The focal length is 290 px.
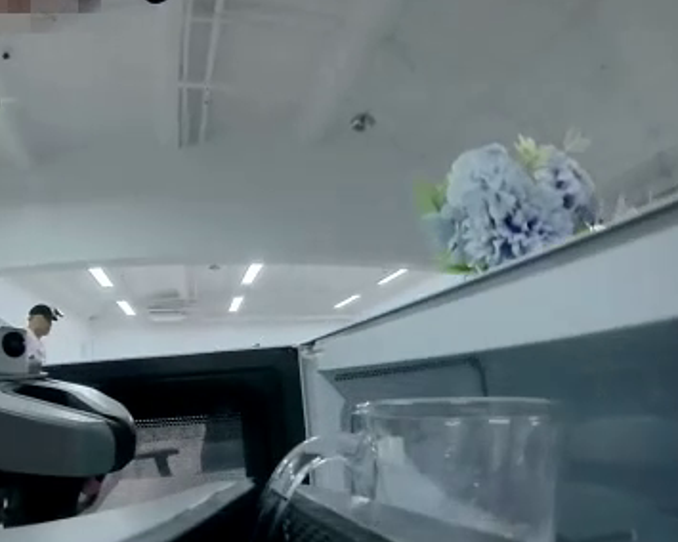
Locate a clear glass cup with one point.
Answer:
[476, 464]

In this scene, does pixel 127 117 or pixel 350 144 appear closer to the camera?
pixel 127 117

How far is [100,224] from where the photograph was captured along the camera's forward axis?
7.149 feet

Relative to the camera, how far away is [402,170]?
12.274ft

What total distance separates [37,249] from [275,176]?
98.76 inches

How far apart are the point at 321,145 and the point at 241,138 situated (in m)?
0.901

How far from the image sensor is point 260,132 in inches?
116.28

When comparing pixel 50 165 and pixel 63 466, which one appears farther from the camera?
pixel 50 165

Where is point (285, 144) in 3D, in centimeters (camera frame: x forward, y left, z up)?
(313.7, 54.1, 141.6)

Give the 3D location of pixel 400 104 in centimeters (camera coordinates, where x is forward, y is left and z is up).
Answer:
(300.6, -68.0, 175.7)

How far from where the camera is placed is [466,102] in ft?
9.930

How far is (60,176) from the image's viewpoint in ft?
6.801

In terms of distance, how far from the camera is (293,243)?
9.789ft

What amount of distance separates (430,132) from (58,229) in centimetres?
409.5

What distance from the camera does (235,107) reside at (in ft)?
8.458

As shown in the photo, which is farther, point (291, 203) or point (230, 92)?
point (291, 203)

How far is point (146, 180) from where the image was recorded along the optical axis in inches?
96.45

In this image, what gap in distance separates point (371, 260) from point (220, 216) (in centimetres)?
169.0
